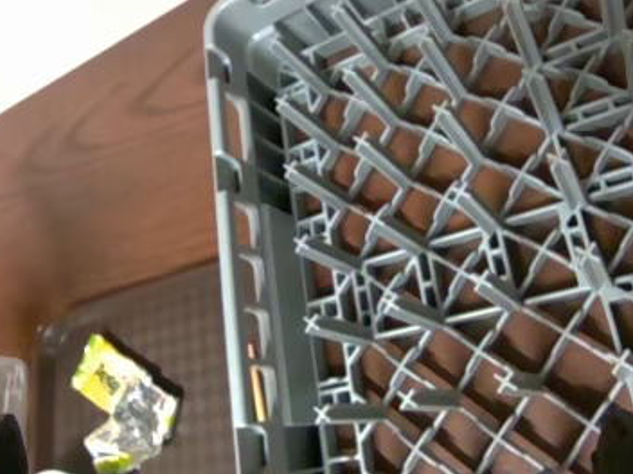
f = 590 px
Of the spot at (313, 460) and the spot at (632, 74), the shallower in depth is the spot at (632, 74).
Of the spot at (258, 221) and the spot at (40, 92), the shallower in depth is the spot at (258, 221).
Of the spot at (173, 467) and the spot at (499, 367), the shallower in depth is the spot at (499, 367).
